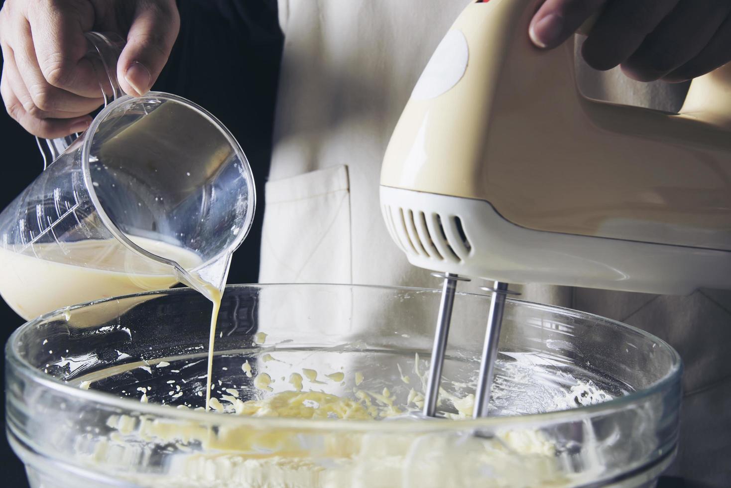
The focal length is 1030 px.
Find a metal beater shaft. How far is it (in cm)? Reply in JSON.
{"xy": [439, 343], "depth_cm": 39.9}
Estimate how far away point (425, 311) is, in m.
0.50
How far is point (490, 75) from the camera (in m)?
0.37
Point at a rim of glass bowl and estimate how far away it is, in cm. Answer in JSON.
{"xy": [337, 427], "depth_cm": 32.6}
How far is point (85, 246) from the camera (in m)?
0.50
